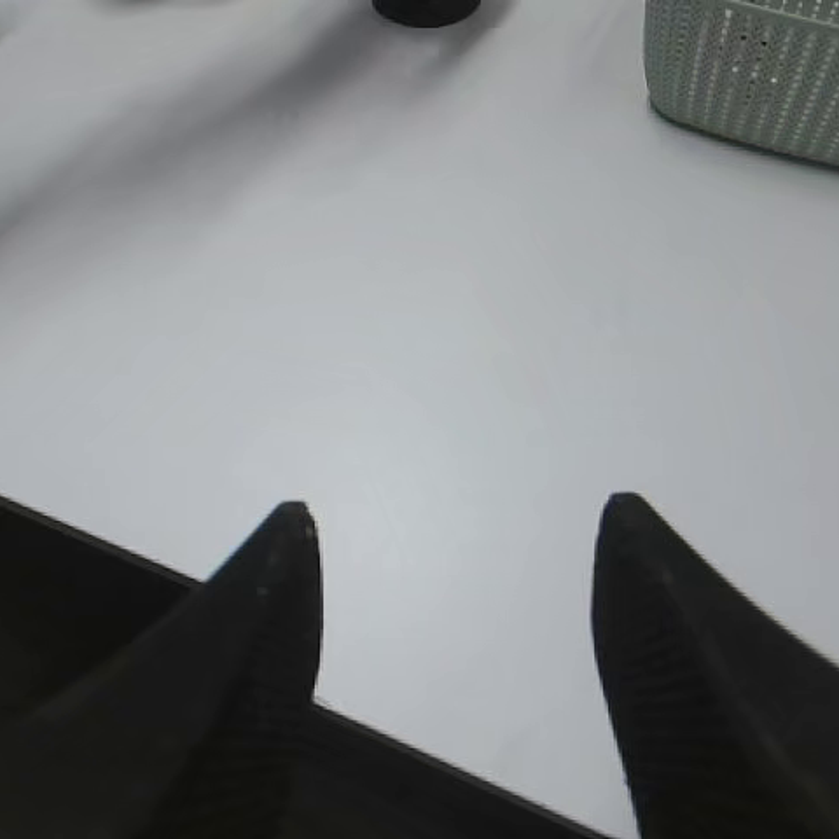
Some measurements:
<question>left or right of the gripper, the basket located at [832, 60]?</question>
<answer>right</answer>
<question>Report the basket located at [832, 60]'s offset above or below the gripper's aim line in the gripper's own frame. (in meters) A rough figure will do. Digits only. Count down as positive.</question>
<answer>-0.04</answer>
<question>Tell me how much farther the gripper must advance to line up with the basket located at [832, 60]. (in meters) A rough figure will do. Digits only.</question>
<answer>0.35</answer>
